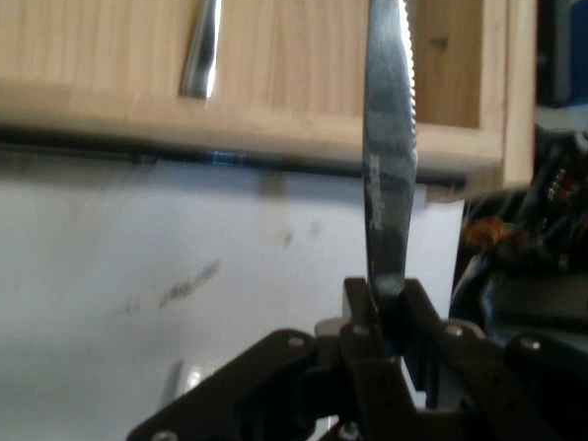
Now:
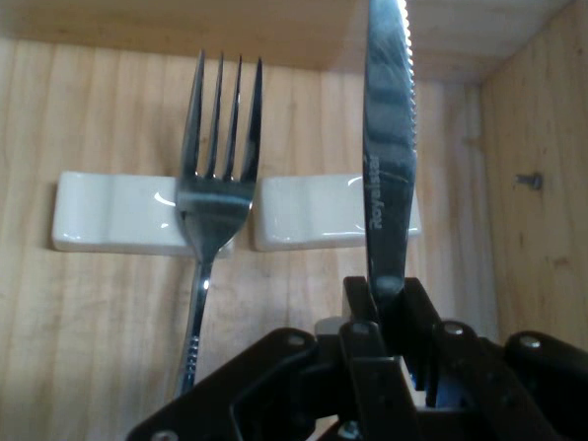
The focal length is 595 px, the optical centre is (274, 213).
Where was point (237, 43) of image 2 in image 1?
out of view
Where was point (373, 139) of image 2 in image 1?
moved
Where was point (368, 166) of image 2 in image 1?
moved
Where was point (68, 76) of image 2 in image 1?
out of view
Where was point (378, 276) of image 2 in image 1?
moved
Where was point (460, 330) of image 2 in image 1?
on the gripper
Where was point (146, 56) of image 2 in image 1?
out of view
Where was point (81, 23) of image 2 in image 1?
out of view
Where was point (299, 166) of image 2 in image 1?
out of view
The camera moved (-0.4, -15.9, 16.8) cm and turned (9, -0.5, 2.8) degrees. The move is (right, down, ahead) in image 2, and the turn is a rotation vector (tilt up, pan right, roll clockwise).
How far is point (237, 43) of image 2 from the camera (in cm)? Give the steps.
Same point in image 1: out of view, so can't triangulate
Depth ≈ 27.7 cm
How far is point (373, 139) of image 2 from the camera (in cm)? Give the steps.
Same point in image 1: it moved, so can't triangulate
Depth ≈ 16.1 cm
